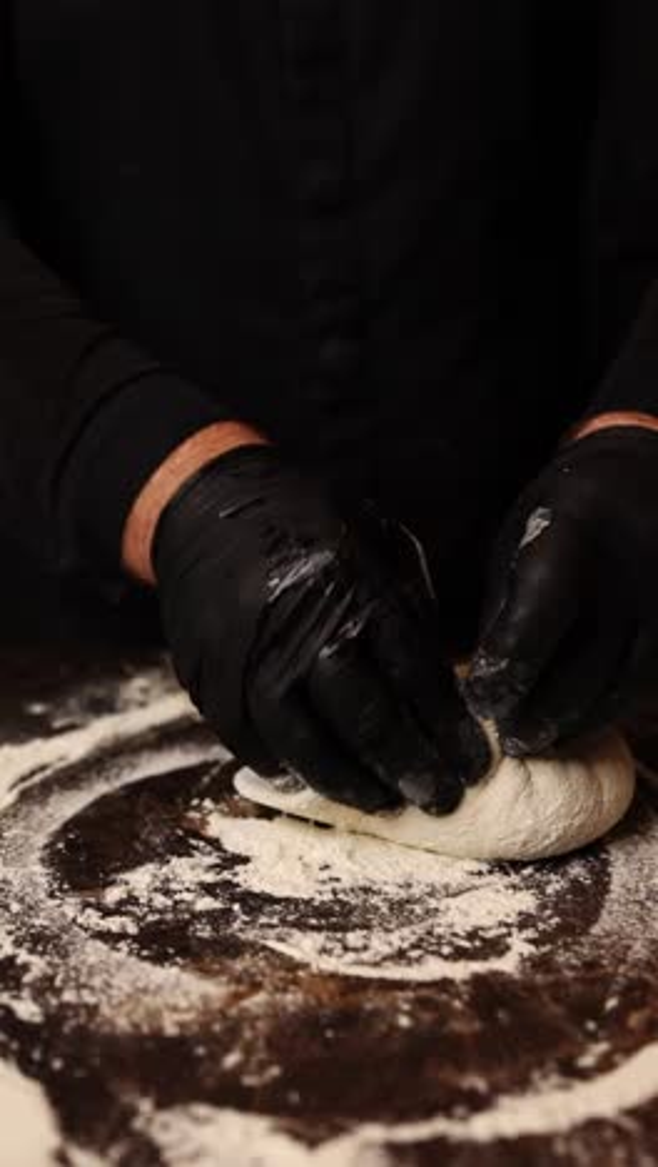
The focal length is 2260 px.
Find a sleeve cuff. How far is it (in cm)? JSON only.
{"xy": [120, 467], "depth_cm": 88.9}
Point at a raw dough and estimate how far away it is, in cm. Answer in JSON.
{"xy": [489, 809], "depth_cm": 84.9}
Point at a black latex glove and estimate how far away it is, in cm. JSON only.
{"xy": [310, 637], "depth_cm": 81.7}
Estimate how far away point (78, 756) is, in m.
0.967
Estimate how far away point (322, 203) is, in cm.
97.1
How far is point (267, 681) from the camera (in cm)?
82.3
